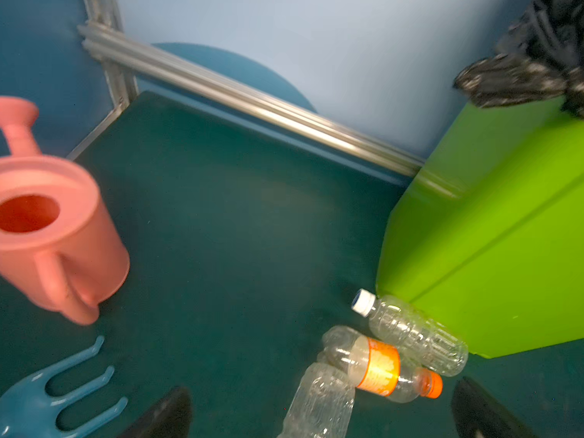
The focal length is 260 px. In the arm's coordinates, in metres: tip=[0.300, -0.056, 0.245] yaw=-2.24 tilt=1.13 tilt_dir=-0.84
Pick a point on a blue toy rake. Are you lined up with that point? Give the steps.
Blue toy rake: pixel (41, 411)
Spot straight below the gripper: (238, 432)
Offset right in the picture: about -0.175 m
Offset up in the picture: about 0.013 m
Picture right, in the arm's axes = (cos(yaw), sin(yaw)) = (cos(-2.24), sin(-2.24)) = (-0.620, -0.784)
Picture up, in the arm's axes = (-sin(yaw), cos(yaw)) = (0.784, -0.620)
Move = offset right * picture right + offset up * picture up = -0.175 * (-0.620, -0.784) + 0.013 * (0.784, -0.620) = (0.119, 0.129) m
Target = tip + move = (0.300, -0.056) + (0.119, 0.129) = (0.419, 0.073) m
Distance to move = sqrt(0.119^2 + 0.129^2) = 0.176 m
Lined up (within 0.02 m)? 0.176 >= 0.02, so no
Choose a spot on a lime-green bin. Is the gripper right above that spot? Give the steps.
Lime-green bin: pixel (514, 239)
Spot straight below the gripper: (238, 432)
Offset right in the picture: about 0.212 m
Offset up in the picture: about 0.135 m
Picture right, in the arm's axes = (cos(yaw), sin(yaw)) = (cos(-2.24), sin(-2.24)) = (-0.620, -0.784)
Picture up, in the arm's axes = (-sin(yaw), cos(yaw)) = (0.784, -0.620)
Move = offset right * picture right + offset up * picture up = 0.212 * (-0.620, -0.784) + 0.135 * (0.784, -0.620) = (-0.026, -0.250) m
Target = tip + move = (0.300, -0.056) + (-0.026, -0.250) = (0.274, -0.306) m
Distance to move = sqrt((-0.026)^2 + (-0.250)^2) = 0.251 m
Lined up (within 0.02 m)? 0.251 >= 0.02, so no
